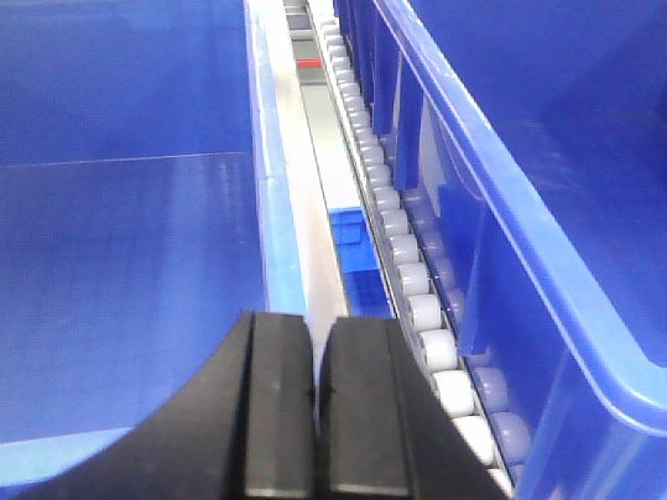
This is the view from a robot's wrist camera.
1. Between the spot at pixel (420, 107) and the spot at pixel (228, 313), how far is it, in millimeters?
That's roughly 205 millimeters.
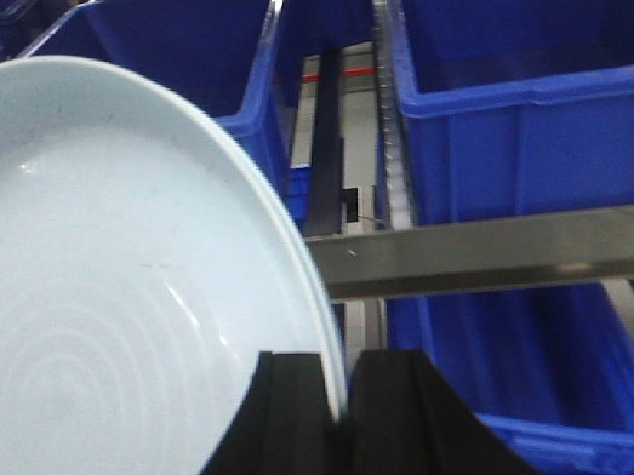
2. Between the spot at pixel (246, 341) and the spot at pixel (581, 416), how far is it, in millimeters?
That's roughly 956 millimeters.
